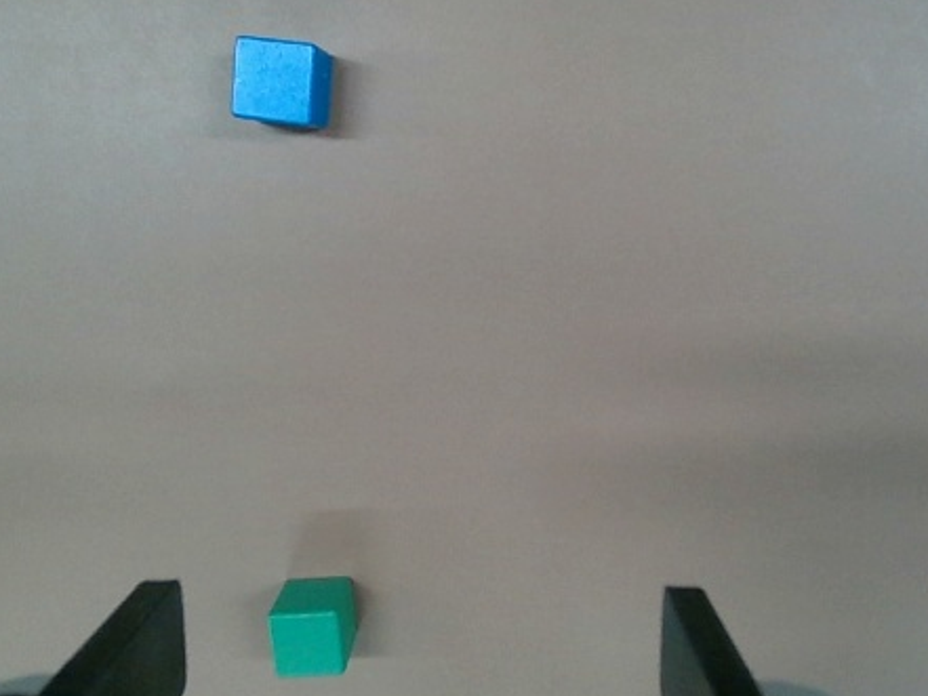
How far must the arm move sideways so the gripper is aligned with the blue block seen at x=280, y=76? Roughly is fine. That's 4 inches left.
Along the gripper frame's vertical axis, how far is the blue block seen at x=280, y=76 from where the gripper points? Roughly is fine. You'd move 6 inches up.
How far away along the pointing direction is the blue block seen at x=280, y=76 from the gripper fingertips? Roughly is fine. 14 inches ahead.
